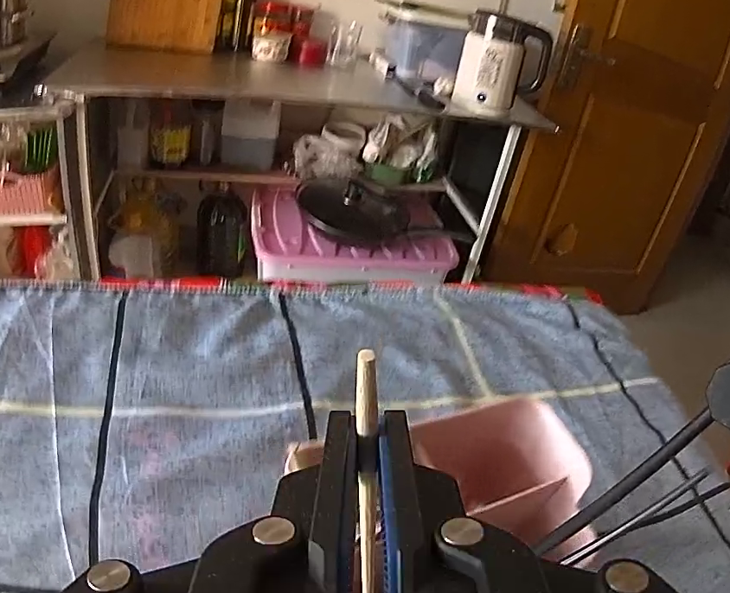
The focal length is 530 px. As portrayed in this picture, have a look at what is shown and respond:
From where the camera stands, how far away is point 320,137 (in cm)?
147.5

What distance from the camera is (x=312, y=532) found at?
0.081 metres

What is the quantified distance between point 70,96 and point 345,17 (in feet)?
2.652

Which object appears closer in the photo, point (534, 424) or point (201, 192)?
point (534, 424)

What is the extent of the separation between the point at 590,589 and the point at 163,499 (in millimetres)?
329

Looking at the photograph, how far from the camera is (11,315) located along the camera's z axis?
1.409 feet

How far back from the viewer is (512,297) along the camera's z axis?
1.946 ft

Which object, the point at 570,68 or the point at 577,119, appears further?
the point at 577,119

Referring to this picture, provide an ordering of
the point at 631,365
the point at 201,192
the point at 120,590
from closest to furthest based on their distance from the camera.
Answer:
the point at 120,590
the point at 631,365
the point at 201,192

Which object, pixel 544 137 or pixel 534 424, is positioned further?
pixel 544 137

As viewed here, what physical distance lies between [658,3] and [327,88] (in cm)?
95.5

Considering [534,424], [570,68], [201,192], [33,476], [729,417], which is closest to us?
[729,417]

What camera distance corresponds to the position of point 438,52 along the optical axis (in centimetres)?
127.3

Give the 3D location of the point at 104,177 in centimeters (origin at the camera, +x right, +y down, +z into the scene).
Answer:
(-67.0, -30.3, 122.7)

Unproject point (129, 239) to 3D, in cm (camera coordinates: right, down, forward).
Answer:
(-63.7, -15.4, 133.6)

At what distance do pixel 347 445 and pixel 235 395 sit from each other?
33.4cm

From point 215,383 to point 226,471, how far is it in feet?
0.287

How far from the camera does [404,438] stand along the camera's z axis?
0.108 meters

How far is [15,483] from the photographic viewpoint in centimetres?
30.6

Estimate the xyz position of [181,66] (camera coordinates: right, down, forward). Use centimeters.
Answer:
(-44.0, -54.8, 113.3)

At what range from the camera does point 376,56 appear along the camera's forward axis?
137.9 cm

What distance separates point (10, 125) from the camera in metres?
0.968

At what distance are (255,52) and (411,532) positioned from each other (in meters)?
1.374
